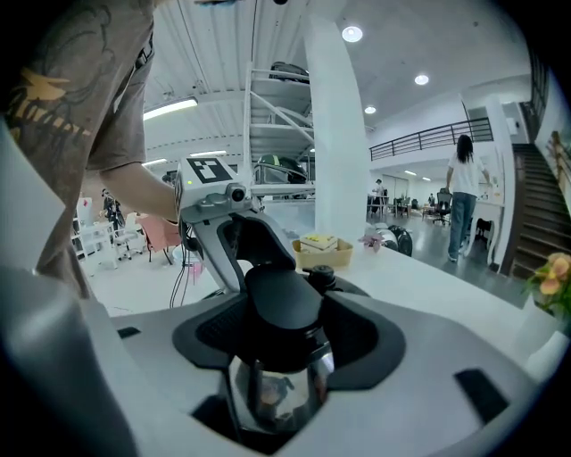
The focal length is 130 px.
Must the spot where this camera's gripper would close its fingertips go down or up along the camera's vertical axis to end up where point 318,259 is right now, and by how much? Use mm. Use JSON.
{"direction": "down", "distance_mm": 30}

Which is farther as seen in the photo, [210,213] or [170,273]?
[170,273]

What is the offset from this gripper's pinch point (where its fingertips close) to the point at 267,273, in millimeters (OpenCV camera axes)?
(-12, -4, 27)

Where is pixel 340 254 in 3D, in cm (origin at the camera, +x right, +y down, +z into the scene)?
(14.1, 7.4, 32.5)

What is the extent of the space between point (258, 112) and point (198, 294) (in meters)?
1.62

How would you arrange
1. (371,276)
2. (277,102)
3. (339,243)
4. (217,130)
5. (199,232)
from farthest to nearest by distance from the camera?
1. (217,130)
2. (277,102)
3. (339,243)
4. (371,276)
5. (199,232)

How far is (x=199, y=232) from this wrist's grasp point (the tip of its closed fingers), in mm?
97

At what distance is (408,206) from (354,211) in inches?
225.53

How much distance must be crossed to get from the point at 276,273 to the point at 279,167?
0.88 meters

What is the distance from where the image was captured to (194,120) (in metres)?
2.32

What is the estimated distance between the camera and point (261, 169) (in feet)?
2.98

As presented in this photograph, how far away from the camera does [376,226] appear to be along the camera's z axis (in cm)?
91.3

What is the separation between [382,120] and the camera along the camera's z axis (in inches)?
185.54

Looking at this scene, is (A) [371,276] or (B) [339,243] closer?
(A) [371,276]

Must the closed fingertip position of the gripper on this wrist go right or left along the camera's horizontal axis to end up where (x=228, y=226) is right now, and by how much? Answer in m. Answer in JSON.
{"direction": "left", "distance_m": 0.063}

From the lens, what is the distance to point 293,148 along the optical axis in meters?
1.24

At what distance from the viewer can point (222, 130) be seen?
308.0cm

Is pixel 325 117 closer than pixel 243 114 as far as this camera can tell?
Yes

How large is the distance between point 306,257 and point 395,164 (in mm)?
7148

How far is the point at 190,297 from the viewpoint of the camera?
0.23 metres

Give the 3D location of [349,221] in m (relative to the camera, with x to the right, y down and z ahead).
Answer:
(0.374, -0.024, 0.740)

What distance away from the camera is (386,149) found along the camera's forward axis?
16.339ft

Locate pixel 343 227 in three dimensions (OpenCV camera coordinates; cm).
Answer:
(33.5, 0.8, 74.3)

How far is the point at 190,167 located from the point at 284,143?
3.816 feet

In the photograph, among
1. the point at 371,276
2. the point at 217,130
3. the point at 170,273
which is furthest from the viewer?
the point at 217,130

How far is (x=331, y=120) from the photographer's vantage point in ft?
2.01

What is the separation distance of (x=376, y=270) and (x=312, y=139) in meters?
0.89
